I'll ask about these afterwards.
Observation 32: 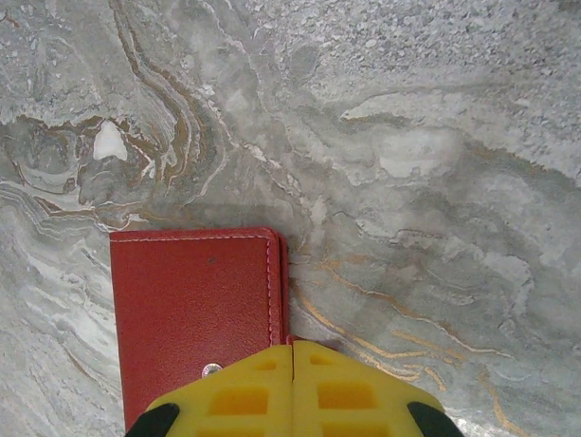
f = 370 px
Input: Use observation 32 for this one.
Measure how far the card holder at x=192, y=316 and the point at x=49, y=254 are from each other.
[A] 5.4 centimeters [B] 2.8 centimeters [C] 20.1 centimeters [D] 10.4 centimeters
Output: [D] 10.4 centimeters
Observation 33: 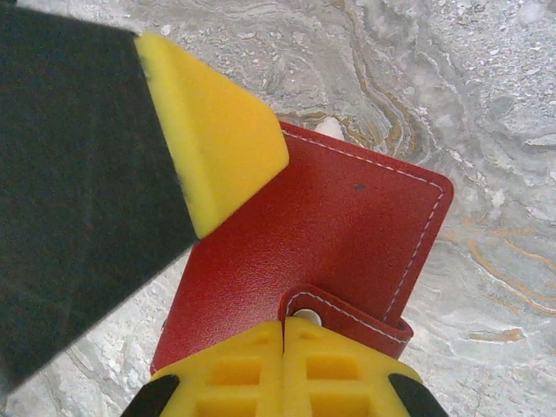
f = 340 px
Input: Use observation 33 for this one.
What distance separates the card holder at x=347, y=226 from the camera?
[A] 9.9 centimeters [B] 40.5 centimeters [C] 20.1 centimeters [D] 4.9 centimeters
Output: [A] 9.9 centimeters
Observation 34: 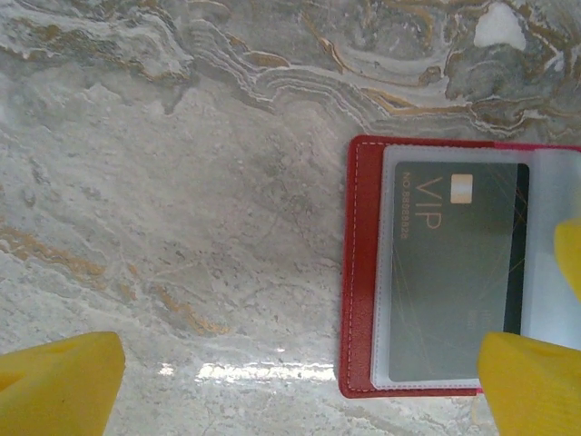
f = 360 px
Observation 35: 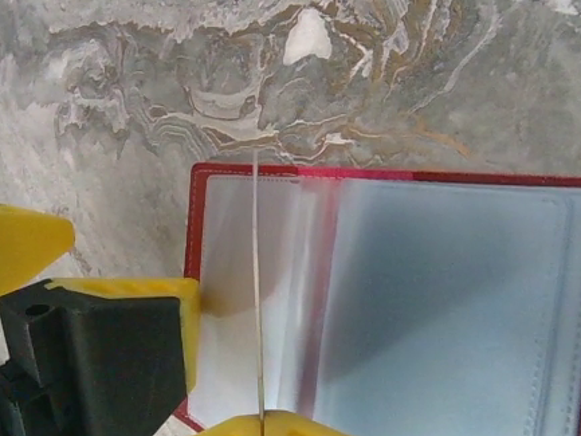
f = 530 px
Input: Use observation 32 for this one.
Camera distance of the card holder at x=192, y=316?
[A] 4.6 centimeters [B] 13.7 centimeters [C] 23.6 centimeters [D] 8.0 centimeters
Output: [B] 13.7 centimeters
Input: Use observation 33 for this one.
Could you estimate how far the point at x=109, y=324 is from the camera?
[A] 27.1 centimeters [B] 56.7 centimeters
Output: [A] 27.1 centimeters
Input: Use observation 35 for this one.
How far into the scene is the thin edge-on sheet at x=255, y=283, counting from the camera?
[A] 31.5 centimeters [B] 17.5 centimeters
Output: [B] 17.5 centimeters
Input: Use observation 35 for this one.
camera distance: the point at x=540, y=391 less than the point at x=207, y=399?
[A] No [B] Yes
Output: [B] Yes
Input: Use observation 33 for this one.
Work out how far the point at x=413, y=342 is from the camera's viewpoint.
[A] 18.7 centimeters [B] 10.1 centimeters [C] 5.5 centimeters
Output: [A] 18.7 centimeters
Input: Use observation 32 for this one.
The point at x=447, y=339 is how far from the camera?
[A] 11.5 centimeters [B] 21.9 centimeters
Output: [A] 11.5 centimeters
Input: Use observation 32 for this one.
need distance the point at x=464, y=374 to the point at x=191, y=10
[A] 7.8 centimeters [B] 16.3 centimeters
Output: [B] 16.3 centimeters
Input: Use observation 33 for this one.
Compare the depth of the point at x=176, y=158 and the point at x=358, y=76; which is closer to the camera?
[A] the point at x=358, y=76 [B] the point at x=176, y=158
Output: [B] the point at x=176, y=158
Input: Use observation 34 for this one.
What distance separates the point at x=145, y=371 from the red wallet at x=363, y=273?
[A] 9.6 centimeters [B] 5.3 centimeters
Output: [A] 9.6 centimeters
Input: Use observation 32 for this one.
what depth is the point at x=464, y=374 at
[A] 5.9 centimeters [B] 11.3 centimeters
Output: [B] 11.3 centimeters
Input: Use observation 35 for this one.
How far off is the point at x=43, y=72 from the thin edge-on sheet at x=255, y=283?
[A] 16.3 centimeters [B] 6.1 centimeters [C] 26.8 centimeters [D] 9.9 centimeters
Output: [C] 26.8 centimeters
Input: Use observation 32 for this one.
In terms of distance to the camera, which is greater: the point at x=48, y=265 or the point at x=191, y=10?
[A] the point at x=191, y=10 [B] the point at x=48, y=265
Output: [B] the point at x=48, y=265
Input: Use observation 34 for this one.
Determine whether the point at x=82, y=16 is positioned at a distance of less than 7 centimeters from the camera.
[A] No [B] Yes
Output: [A] No
